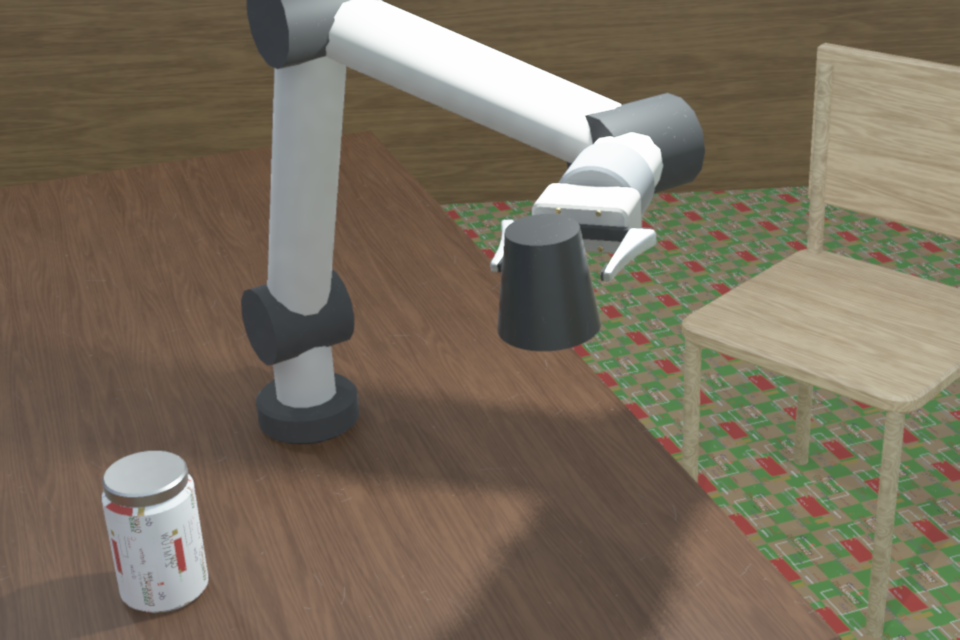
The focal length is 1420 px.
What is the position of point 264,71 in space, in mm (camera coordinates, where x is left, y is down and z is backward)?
(605, -698, -3986)

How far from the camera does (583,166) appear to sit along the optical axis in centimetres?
117.8

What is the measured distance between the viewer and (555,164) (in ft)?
13.553

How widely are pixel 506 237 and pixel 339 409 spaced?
555 mm

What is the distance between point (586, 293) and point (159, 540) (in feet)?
1.535

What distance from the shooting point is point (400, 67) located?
4.184 ft

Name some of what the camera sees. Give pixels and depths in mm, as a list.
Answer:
- cup (546, 285): 1047 mm

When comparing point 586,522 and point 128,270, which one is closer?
point 586,522

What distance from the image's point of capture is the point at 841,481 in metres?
2.779

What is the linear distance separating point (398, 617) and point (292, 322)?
0.365 m

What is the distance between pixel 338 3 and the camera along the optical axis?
127.1 centimetres

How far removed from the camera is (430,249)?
2.022 m

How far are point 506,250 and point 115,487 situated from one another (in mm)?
442

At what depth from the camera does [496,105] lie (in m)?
1.270

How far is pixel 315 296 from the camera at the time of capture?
4.903 feet

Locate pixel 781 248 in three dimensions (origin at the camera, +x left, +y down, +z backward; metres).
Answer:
(-0.805, -0.191, -3.790)

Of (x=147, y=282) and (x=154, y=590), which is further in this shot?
(x=147, y=282)

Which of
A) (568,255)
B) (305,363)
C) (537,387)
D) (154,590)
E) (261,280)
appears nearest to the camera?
(568,255)
